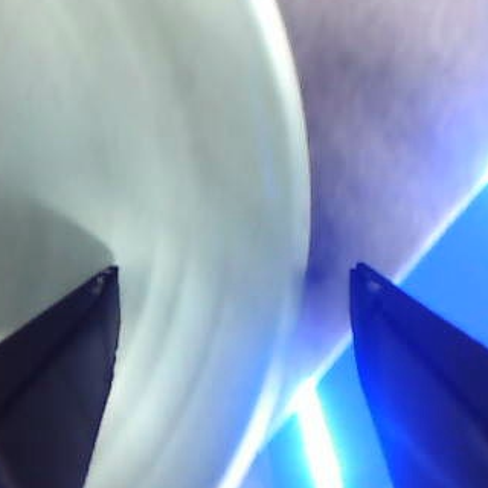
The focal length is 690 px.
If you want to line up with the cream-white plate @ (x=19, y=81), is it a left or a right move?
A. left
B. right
A. left
